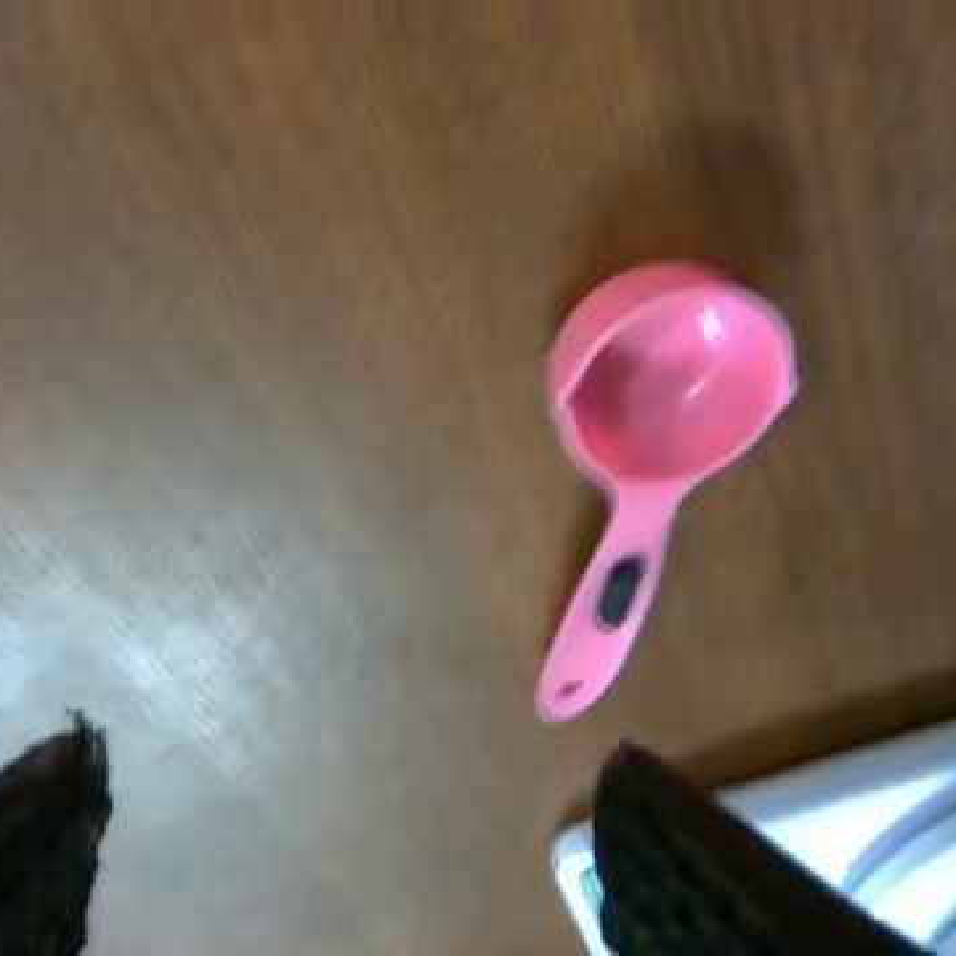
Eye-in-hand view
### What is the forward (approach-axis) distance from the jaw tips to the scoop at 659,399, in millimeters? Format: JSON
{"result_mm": 110}

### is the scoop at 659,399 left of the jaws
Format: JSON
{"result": false}

